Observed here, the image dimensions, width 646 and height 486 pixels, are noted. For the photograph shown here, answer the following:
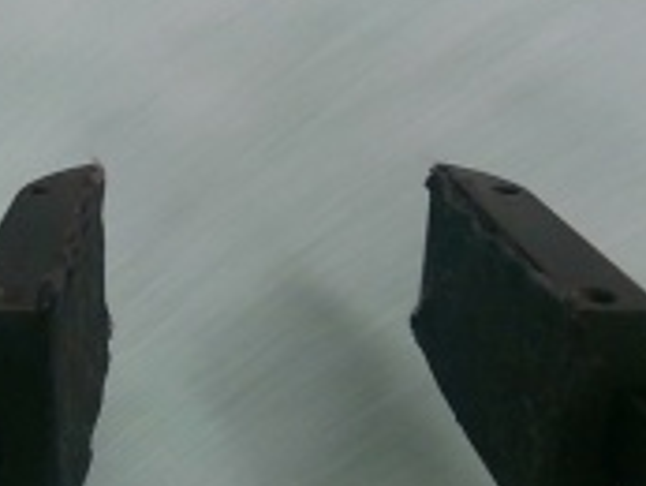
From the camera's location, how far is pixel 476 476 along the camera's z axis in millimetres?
111

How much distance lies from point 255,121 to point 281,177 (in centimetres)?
1.4

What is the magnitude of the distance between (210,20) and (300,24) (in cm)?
1.8

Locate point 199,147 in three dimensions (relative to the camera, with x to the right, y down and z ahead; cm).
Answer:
(-2.3, -1.8, 14.7)

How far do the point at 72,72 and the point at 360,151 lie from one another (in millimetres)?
60

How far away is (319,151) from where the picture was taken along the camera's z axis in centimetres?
14.7

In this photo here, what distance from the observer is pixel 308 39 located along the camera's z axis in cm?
16.0

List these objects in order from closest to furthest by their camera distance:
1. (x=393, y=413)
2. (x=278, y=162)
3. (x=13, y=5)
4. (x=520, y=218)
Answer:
(x=520, y=218), (x=393, y=413), (x=278, y=162), (x=13, y=5)

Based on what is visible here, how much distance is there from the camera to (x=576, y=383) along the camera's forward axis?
0.08 metres

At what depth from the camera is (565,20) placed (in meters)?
0.16

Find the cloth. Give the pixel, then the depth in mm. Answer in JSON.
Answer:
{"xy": [304, 16], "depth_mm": 163}

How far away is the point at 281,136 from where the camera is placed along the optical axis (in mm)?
148

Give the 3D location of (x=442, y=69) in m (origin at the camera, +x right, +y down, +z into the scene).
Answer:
(0.022, -0.033, 0.156)

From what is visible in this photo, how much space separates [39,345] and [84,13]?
0.374ft

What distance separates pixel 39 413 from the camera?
7.1 centimetres

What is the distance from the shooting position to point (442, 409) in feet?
0.38

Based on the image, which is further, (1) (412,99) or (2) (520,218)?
(1) (412,99)

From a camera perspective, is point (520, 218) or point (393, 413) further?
point (393, 413)
